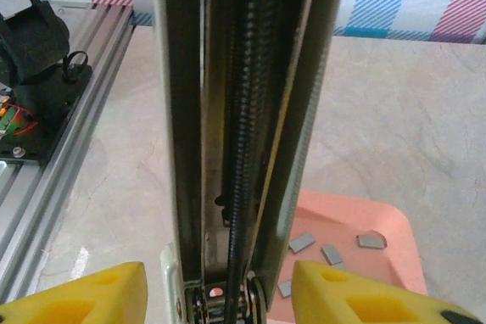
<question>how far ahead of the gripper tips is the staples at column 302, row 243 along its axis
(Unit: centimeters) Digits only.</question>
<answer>20.6</answer>
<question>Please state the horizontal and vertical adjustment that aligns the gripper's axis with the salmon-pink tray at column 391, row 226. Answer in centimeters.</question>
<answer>18.2 right, 14.5 down</answer>
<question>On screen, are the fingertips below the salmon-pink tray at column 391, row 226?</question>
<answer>yes</answer>
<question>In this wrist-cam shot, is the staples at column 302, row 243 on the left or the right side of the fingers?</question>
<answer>right</answer>
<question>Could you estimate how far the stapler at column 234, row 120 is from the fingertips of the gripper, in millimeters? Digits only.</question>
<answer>50</answer>
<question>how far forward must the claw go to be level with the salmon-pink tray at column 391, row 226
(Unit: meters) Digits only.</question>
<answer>0.208</answer>
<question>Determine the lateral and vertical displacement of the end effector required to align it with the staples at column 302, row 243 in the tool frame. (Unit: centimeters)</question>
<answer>9.1 right, 16.6 down</answer>
